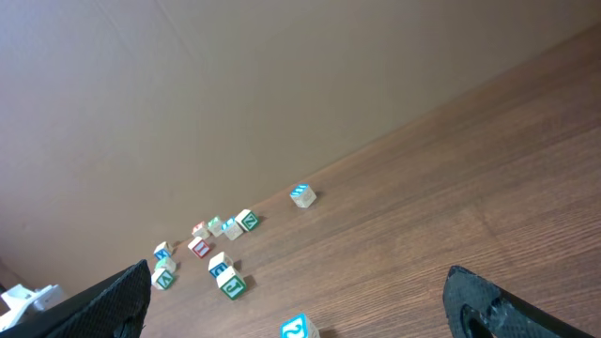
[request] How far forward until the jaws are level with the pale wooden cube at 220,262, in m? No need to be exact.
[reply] About 0.31 m.
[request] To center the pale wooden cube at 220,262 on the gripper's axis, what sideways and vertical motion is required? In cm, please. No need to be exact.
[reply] 13 cm left, then 27 cm down.
